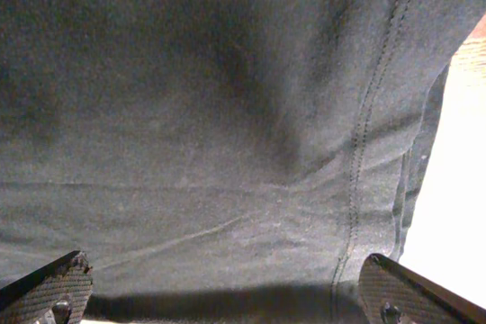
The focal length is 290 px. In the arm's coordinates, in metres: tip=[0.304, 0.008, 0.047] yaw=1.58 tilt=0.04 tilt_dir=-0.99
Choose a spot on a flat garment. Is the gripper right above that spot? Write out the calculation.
Flat garment: at (193, 135)
Going straight down, the gripper lands at: (229, 187)
Offset right in the picture ≈ -0.016 m
Offset up in the picture ≈ 0.026 m
Picture right, in the arm's axes = (cos(yaw), sin(yaw)) = (cos(1.58), sin(1.58)) = (-0.009, 1.000)
Picture up, in the arm's axes = (-sin(yaw), cos(yaw)) = (-1.000, -0.009)
Move = offset right × picture right + offset up × picture up = -0.016 × (-0.009, 1.000) + 0.026 × (-1.000, -0.009) = (-0.026, -0.016) m
Goal = tip + move = (0.304, 0.008) + (-0.026, -0.016) = (0.278, -0.008) m
Length of the move = √((-0.026)² + (-0.016)²) = 0.031 m
Lined up (within 0.02 m)? 0.031 ≥ 0.02, so no
